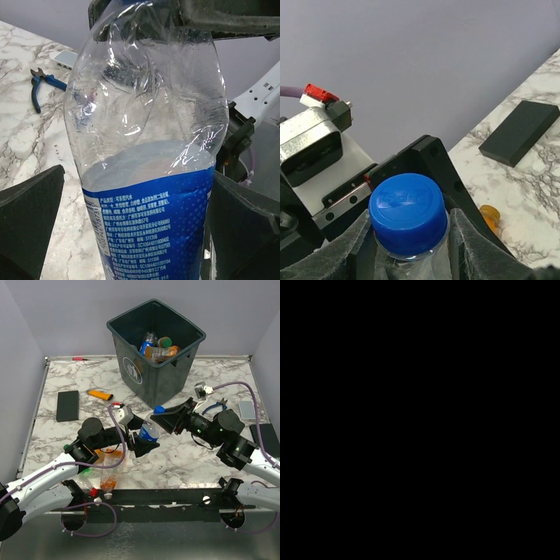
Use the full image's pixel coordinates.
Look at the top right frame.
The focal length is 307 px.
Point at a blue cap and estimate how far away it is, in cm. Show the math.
Pixel: (409, 211)
Edge pixels: (401, 173), (415, 255)
Span in pixels = sqrt((415 - 401)**2 + (255 - 173)**2) = 83 px
Actual span ~ 3.3 cm
Distance = focal length * actual span / span in pixels = 307 * 3.3 / 83 = 12.2 cm
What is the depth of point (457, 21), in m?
0.716
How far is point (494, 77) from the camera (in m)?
0.815
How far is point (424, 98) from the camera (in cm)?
75.5
